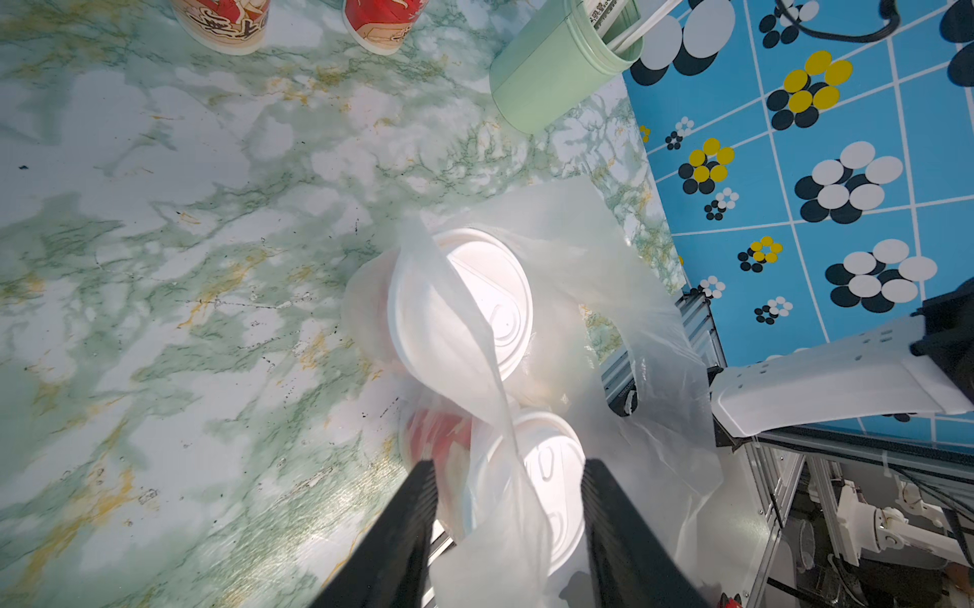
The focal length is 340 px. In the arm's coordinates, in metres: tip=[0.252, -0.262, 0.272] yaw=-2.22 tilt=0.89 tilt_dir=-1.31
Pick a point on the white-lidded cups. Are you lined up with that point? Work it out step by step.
White-lidded cups: at (501, 294)
Where the gripper would land if lowered straight down: (325, 395)
Offset right in the picture ≈ 0.058 m
Offset up in the picture ≈ 0.066 m
Picture right, in the arm's axes = (cos(yaw), sin(yaw)) = (cos(-2.22), sin(-2.22)) = (-0.605, -0.797)
Picture up, in the arm's axes = (-sin(yaw), cos(yaw)) = (0.797, -0.605)
Move = offset right × picture right + offset up × picture up = 0.058 × (-0.605, -0.797) + 0.066 × (0.797, -0.605) = (0.018, -0.086) m
Target = tip + move = (0.252, -0.262) + (0.018, -0.086) = (0.270, -0.348) m
Length of the move = √(0.018² + (-0.086)²) = 0.088 m
Lined up (within 0.02 m)? 0.088 ≥ 0.02, so no
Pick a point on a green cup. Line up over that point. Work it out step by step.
Green cup: at (548, 79)
Where the gripper would land if lowered straight down: (325, 395)
Offset right in the picture ≈ 0.194 m
Offset up in the picture ≈ 0.330 m
Picture right, in the arm's axes = (cos(yaw), sin(yaw)) = (cos(-2.22), sin(-2.22)) = (-0.605, -0.797)
Picture up, in the arm's axes = (-sin(yaw), cos(yaw)) = (0.797, -0.605)
Move = offset right × picture right + offset up × picture up = 0.194 × (-0.605, -0.797) + 0.330 × (0.797, -0.605) = (0.146, -0.354) m
Target = tip + move = (0.252, -0.262) + (0.146, -0.354) = (0.398, -0.616) m
Length of the move = √(0.146² + (-0.354)²) = 0.383 m
Lined up before the move (within 0.02 m)? 0.383 ≥ 0.02, so no
